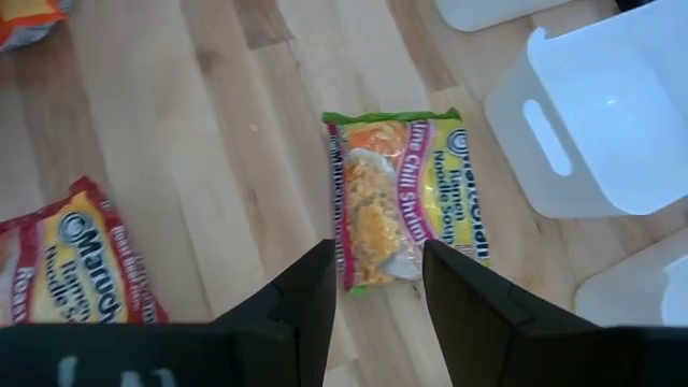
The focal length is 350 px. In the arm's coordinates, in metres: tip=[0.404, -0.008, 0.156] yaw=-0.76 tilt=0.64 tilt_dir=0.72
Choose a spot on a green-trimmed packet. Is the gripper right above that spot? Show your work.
Green-trimmed packet: pixel (403, 199)
Spot straight below the gripper: (350, 275)
Offset right in the picture ≈ 0.037 m
Offset up in the picture ≈ 0.053 m
Picture right, in the arm's axes = (cos(yaw), sin(yaw)) = (cos(-0.76), sin(-0.76)) = (0.725, -0.689)
Picture up, in the arm's axes = (-sin(yaw), cos(yaw)) = (0.689, 0.725)
Move = offset right × picture right + offset up × picture up = 0.037 × (0.725, -0.689) + 0.053 × (0.689, 0.725) = (0.063, 0.013) m
New position = tip + move = (0.404, -0.008) + (0.063, 0.013) = (0.467, 0.005) m
Length of the move = √(0.063² + 0.013²) = 0.064 m
Lined up (within 0.02 m)? 0.064 ≥ 0.02, so no
